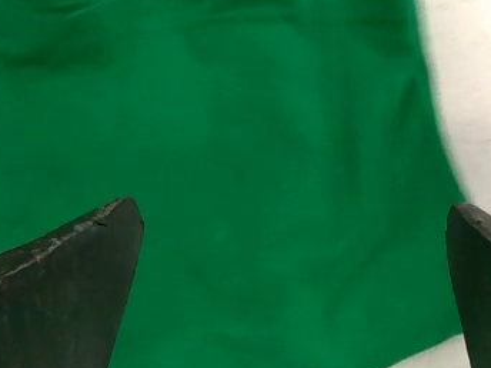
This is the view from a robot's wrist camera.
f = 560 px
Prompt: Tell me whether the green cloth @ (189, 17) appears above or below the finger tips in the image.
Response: above

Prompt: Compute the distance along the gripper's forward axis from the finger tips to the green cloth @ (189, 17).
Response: around 13.4 centimetres

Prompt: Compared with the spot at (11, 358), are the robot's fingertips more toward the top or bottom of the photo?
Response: top

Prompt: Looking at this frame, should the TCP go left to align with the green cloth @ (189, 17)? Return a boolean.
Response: true

